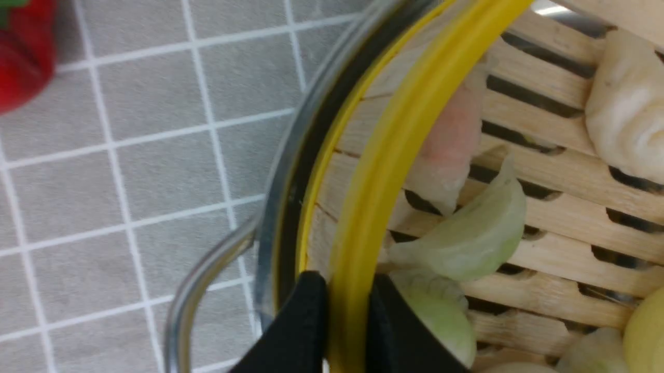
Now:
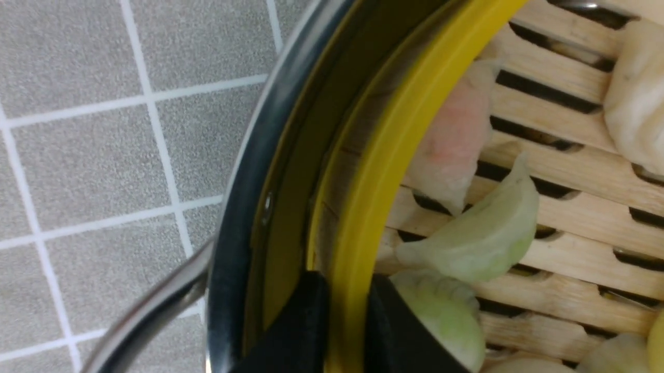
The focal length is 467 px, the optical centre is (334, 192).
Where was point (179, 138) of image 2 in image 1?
[231, 154]
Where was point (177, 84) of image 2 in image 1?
[231, 116]
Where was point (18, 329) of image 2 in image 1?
[110, 294]
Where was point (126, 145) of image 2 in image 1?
[194, 159]
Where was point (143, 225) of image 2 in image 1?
[204, 217]
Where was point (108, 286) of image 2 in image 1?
[177, 262]
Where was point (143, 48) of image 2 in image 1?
[209, 91]
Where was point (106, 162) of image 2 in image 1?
[179, 171]
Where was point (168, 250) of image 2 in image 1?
[221, 236]
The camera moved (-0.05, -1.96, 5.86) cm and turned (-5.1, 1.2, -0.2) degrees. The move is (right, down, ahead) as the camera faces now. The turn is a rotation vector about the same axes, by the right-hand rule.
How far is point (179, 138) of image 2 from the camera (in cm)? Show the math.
In image 1: (231, 154)
Lens distortion: small
With the camera's turn undone = (231, 154) rotated by (5.1, -1.2, 0.2) degrees = (220, 111)
Parallax in x = 220 − 179 = 41 px
Pixels from centre = 220 − 334 = -114 px
Depth = (focal length × move right − pixels from centre × move ahead) ÷ parallax = (467 × (-0.05) − (-114) × 5.86) ÷ 41 = (-23.35 − (-668.04)) ÷ 41 = 644.69 ÷ 41 = 15.7 cm
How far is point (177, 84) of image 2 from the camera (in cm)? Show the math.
In image 1: (231, 116)
Lens distortion: small
With the camera's turn undone = (231, 116) rotated by (5.1, -1.2, 0.2) degrees = (219, 72)
Parallax in x = 219 − 177 = 42 px
Pixels from centre = 219 − 334 = -115 px
Depth = (focal length × move right − pixels from centre × move ahead) ÷ parallax = (467 × (-0.05) − (-115) × 5.86) ÷ 42 = (-23.35 − (-673.9)) ÷ 42 = 650.55 ÷ 42 = 15.5 cm
